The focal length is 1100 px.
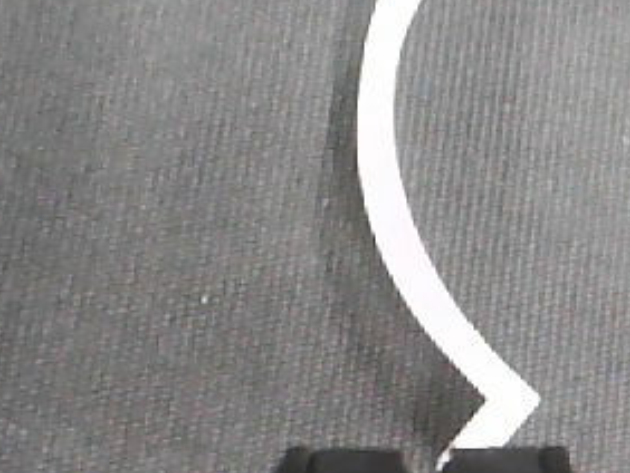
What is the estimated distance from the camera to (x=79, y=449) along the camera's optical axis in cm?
22.6

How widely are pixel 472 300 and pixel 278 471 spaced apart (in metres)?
0.131

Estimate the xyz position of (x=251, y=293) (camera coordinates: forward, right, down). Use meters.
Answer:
(0.231, -0.013, 0.012)

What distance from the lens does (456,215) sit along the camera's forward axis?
233 millimetres

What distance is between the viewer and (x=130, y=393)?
22.7cm

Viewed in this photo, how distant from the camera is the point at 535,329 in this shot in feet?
0.749

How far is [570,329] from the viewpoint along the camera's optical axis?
8.98 inches

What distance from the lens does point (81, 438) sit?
8.89 inches

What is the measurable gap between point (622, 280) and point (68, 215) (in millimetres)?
117

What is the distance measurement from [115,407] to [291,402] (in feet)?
0.116

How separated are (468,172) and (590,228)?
0.095ft

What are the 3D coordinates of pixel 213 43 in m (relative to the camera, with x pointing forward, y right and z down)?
(0.240, -0.022, -0.042)

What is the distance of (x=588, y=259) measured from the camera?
231mm

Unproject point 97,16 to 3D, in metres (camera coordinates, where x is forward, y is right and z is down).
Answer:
(0.242, -0.046, -0.048)

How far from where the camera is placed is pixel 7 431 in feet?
0.743

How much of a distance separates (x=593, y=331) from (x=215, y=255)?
0.081 m

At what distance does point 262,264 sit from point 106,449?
0.158ft

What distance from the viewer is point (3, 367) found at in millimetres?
229
